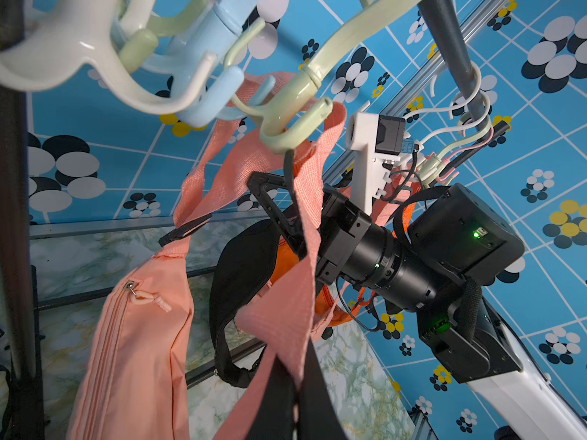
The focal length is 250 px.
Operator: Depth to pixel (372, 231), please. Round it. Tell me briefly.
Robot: Roughly 23 centimeters.
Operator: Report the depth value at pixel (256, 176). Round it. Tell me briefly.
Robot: Its depth is about 23 centimeters.
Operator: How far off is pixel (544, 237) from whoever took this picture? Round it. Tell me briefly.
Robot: I'd say 57 centimeters.
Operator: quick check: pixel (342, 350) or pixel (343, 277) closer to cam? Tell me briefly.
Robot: Pixel (343, 277) sits closer.
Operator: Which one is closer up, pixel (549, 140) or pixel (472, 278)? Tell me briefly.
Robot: Pixel (472, 278), I think.
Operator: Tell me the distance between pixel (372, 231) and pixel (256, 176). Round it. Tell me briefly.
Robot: About 12 centimeters apart.
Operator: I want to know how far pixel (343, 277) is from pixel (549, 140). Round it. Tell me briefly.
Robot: About 65 centimeters.
